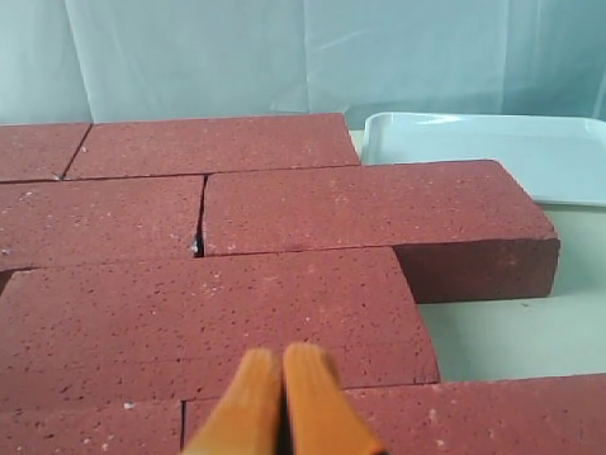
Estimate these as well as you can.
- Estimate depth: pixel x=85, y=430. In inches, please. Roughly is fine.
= 11
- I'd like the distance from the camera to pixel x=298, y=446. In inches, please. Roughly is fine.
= 3
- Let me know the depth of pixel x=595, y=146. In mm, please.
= 650
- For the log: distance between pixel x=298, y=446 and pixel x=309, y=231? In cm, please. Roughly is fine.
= 34
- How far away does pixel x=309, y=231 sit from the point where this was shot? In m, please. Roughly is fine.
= 0.42
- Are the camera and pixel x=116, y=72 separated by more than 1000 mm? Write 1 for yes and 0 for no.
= 0
